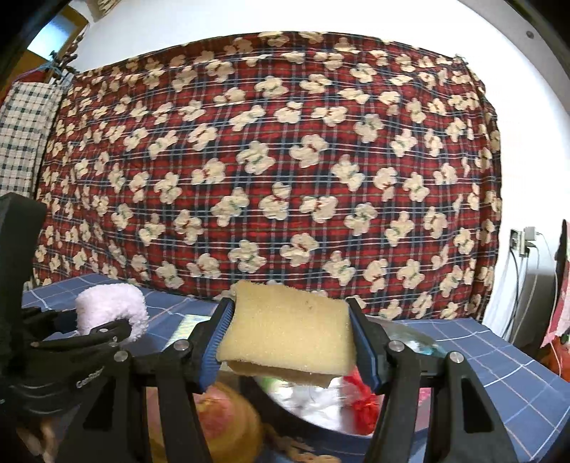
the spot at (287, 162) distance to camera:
0.43 m
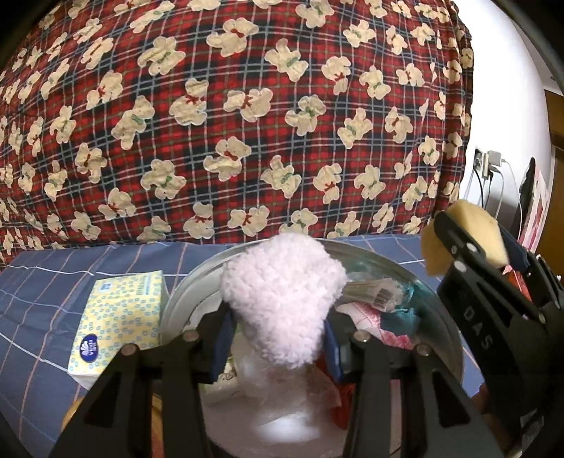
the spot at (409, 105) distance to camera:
0.32 m
